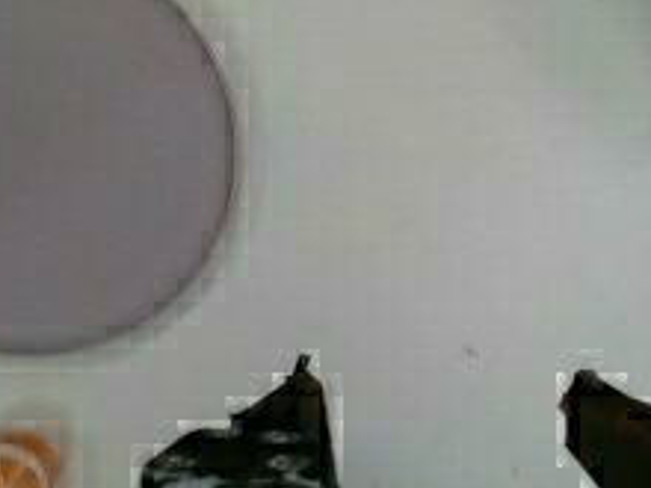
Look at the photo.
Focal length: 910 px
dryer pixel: Not in the image.
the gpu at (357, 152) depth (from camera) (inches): Not in frame.
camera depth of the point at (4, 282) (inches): 20.1
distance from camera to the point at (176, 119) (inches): 20.3
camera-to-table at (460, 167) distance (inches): 21.2
